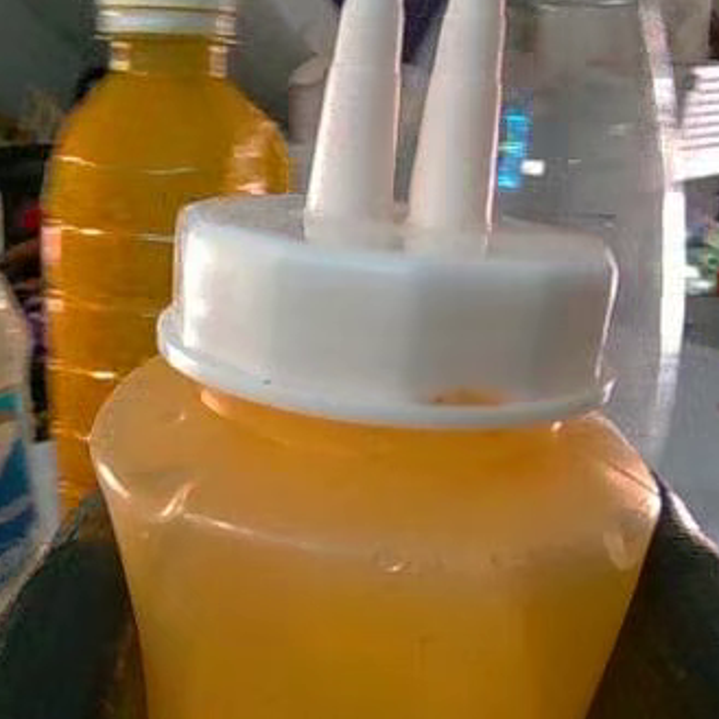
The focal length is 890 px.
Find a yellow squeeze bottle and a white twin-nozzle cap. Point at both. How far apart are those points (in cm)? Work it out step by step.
Yellow squeeze bottle: at (383, 510), depth ≈ 5.9 cm
White twin-nozzle cap: at (339, 302), depth ≈ 5.7 cm
Offset across the image ≈ 1.4 cm
Depth offset = 5.9 - 5.7 = 0.2 cm
Distance = √(offset across the image² + depth offset²) = √(1.4² + 0.2²) = 1.4 cm
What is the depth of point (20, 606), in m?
0.065
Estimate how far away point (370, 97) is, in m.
0.062
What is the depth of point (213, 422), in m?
0.066
